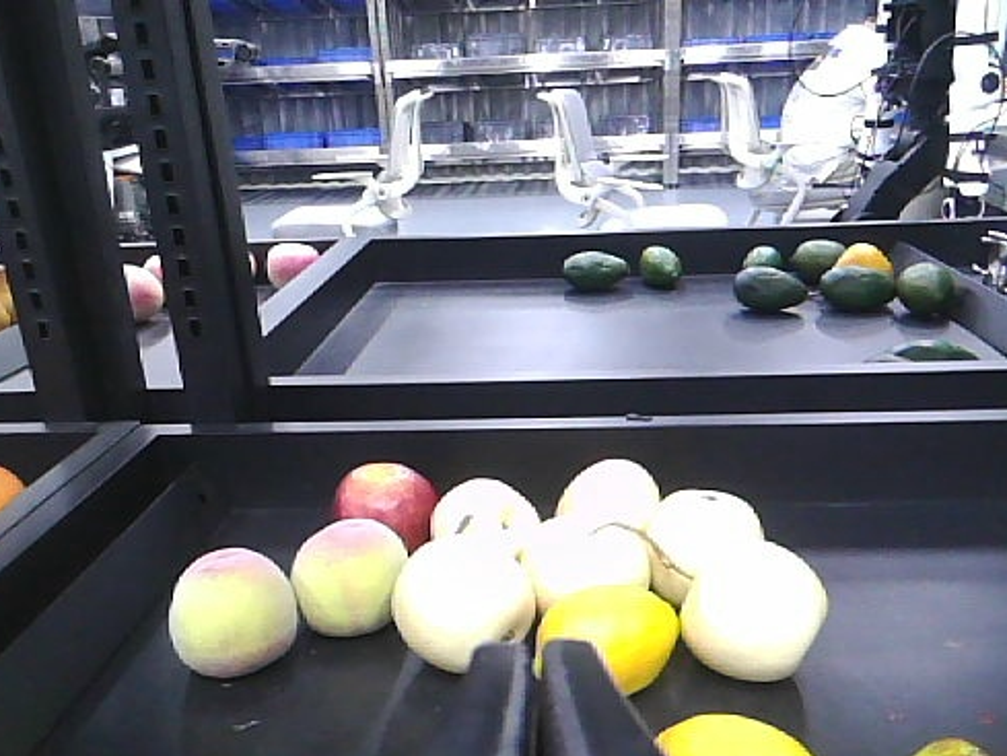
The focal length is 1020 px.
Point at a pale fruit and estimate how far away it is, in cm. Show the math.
Position in the image: (351, 561)
Edges: (349, 520), (349, 635)
Size in the image = 635 - 520 = 115 px
True size ~ 7.6 cm
Distance = focal length * true size / size in the image = 1020 * 7.6 / 115 = 67.4 cm
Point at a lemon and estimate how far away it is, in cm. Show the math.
Position in the image: (629, 623)
Edges: (545, 612), (671, 652)
Size in the image = sqrt((671 - 545)**2 + (652 - 612)**2) = 132 px
True size ~ 7.5 cm
Distance = focal length * true size / size in the image = 1020 * 7.5 / 132 = 58.0 cm
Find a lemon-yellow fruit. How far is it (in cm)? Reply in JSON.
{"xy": [863, 256], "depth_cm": 136.4}
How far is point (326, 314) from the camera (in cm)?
132.6
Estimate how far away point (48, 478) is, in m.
0.767
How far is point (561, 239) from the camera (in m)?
1.568
